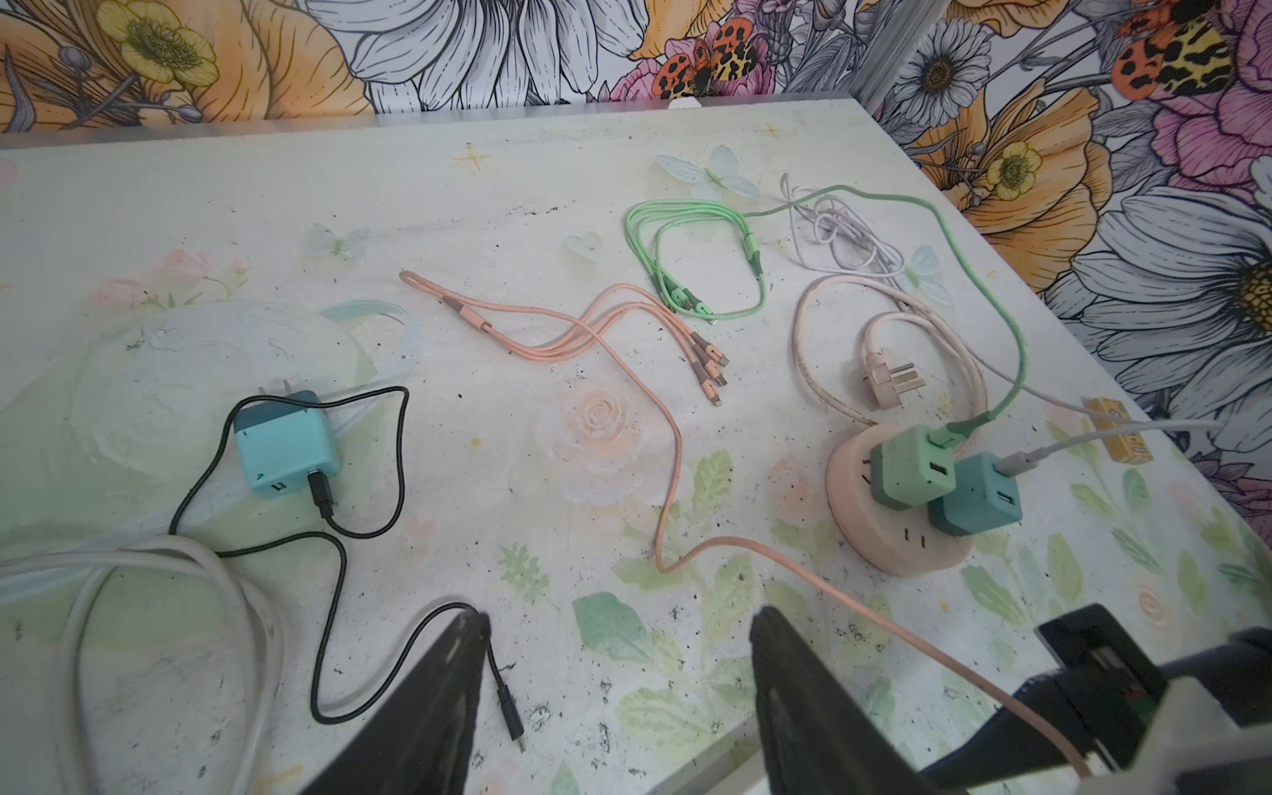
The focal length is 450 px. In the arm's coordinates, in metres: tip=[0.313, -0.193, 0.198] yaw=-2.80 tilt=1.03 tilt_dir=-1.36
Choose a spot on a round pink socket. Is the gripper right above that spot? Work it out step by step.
Round pink socket: at (901, 550)
Spot straight below the gripper: (544, 665)
Error right in the image ≈ 0.232 m
Error up in the image ≈ 0.061 m
Image right, in the arm's axes = (cos(yaw), sin(yaw)) = (cos(-2.80), sin(-2.80)) = (-0.942, -0.335)
Image up, in the arm's axes = (-sin(yaw), cos(yaw)) = (0.335, -0.942)
Move = error right * image right + error up * image up = 0.232 * (-0.942, -0.335) + 0.061 * (0.335, -0.942) = (-0.198, -0.135) m
New position = tip + move = (0.313, -0.193) + (-0.198, -0.135) = (0.115, -0.328) m
Distance to move = sqrt((-0.198)^2 + (-0.135)^2) = 0.240 m
Lined up (within 0.02 m)? 0.240 >= 0.02, so no
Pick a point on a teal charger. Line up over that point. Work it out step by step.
Teal charger: at (285, 444)
Spot straight below the gripper: (544, 665)
Error right in the image ≈ -0.152 m
Error up in the image ≈ 0.098 m
Image right, in the arm's axes = (cos(yaw), sin(yaw)) = (cos(-2.80), sin(-2.80)) = (-0.942, -0.335)
Image up, in the arm's axes = (-sin(yaw), cos(yaw)) = (0.335, -0.942)
Move = error right * image right + error up * image up = -0.152 * (-0.942, -0.335) + 0.098 * (0.335, -0.942) = (0.176, -0.041) m
New position = tip + move = (0.313, -0.193) + (0.176, -0.041) = (0.489, -0.234) m
Distance to move = sqrt(0.176^2 + (-0.041)^2) = 0.181 m
Lined up to begin with (within 0.02 m)? 0.181 >= 0.02, so no
